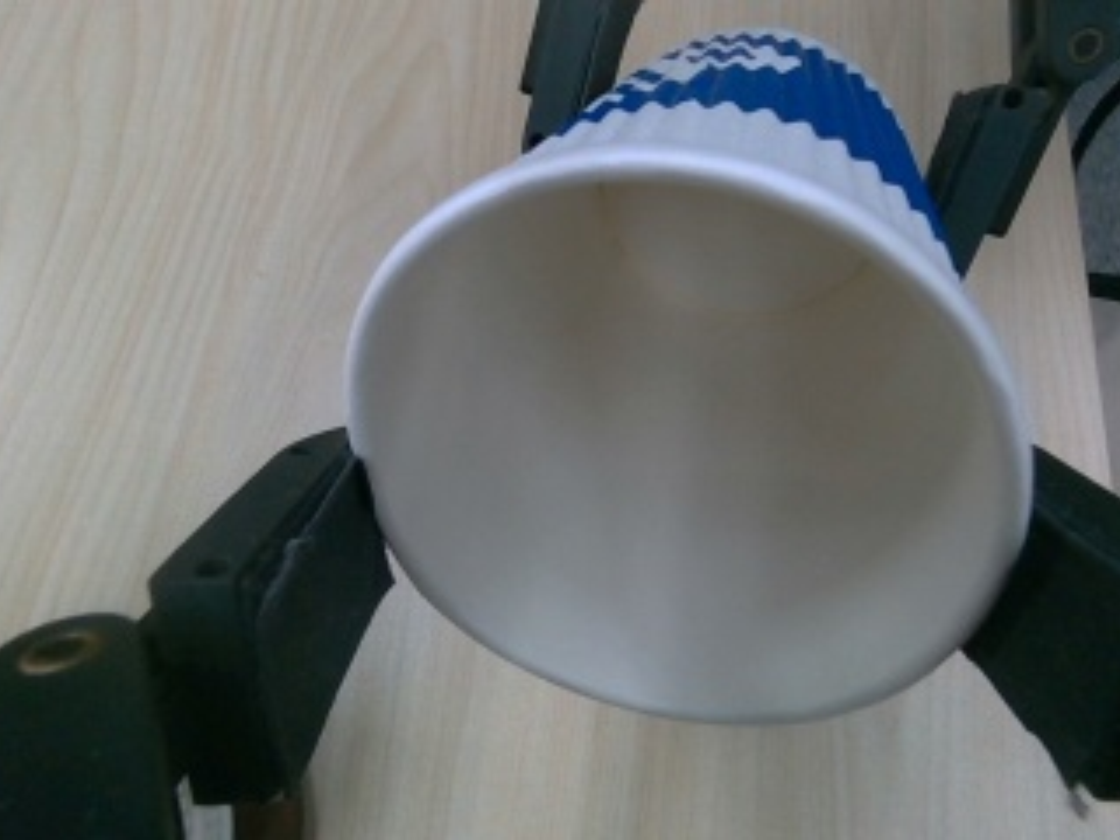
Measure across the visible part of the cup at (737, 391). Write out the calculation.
True size ≈ 6.4 cm
Endpoints: (394, 546), (959, 292)
Size in the image = √((959 - 394)² + (546 - 292)²) = 619 px
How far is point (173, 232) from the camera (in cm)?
25.8
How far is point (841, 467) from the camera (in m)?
0.100
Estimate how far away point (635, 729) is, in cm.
20.7
